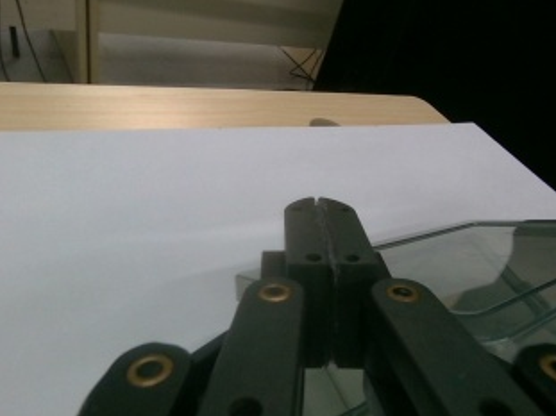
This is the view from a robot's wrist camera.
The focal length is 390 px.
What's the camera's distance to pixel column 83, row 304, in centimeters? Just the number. 20.3
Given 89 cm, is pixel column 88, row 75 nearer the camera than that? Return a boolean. False
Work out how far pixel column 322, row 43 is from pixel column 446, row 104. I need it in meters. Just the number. 0.864
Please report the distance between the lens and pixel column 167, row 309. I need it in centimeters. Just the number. 21.5
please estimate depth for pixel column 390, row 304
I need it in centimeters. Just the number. 6.8
